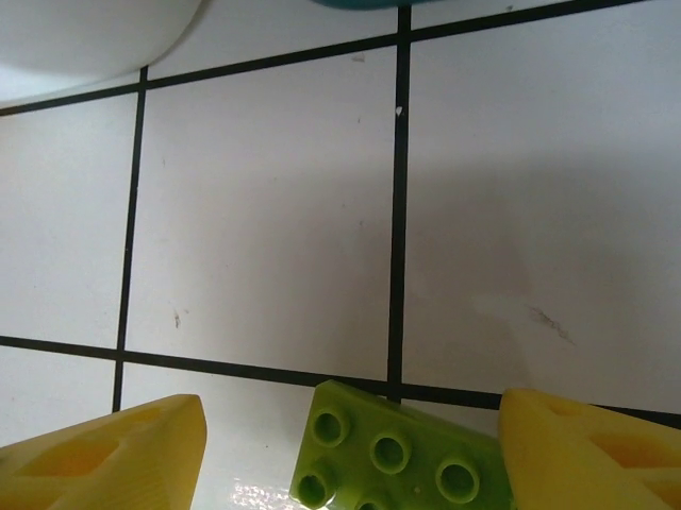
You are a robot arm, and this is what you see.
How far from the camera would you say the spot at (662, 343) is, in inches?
3.6

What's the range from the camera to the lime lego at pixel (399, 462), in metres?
0.098

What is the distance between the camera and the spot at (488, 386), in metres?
0.105

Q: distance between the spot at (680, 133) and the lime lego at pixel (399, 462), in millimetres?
99

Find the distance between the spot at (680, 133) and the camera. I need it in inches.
3.7

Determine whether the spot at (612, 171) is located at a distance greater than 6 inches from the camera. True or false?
False

